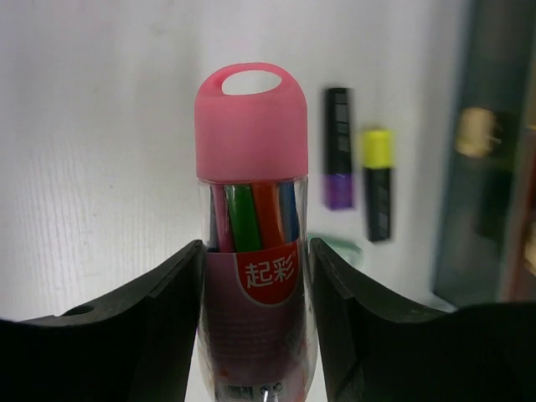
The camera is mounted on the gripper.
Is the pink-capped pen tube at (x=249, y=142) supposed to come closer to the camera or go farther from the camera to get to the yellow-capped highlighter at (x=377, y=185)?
Farther.
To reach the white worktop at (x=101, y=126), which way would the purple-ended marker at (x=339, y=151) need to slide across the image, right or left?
Left.
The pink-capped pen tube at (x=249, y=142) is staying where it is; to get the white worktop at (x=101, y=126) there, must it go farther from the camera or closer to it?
Closer.
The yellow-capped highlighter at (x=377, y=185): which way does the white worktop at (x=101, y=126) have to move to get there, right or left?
Right.
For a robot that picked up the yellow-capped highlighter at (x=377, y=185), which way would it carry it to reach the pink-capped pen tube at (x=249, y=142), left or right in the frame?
Left.
